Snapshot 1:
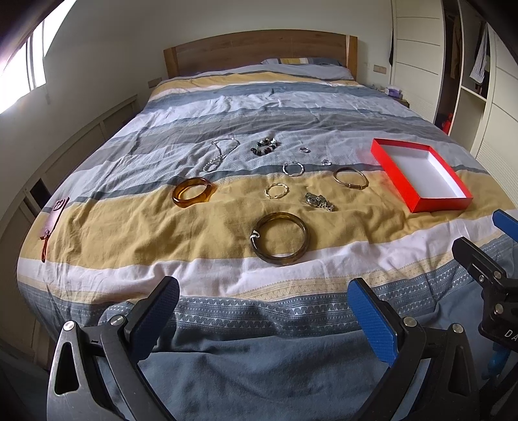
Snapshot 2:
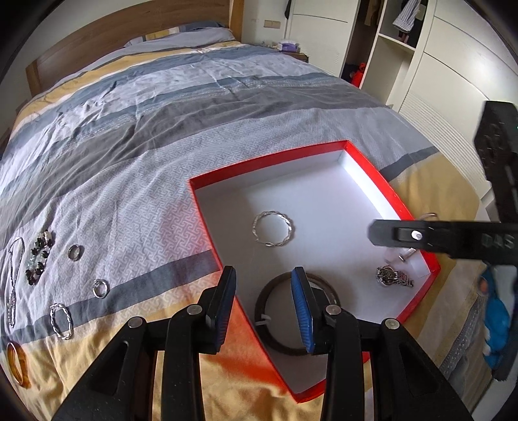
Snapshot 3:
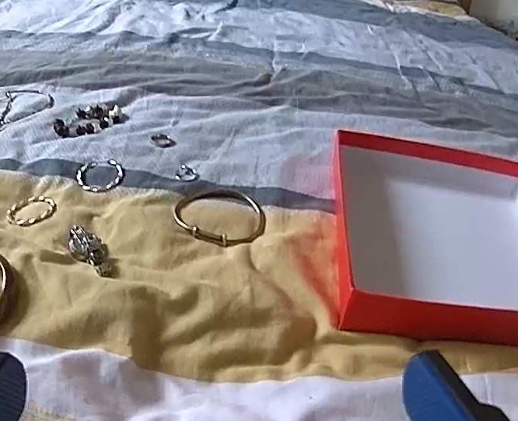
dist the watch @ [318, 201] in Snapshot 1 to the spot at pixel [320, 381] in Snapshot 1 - 250 millimetres
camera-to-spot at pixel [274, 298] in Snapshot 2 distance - 163 millimetres
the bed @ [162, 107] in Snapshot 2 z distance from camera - 331 millimetres
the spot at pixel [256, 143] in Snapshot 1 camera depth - 452 millimetres
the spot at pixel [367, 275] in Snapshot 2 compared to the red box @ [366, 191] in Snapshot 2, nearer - the spot at pixel [367, 275] in Snapshot 2
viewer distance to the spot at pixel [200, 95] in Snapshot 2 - 365 millimetres
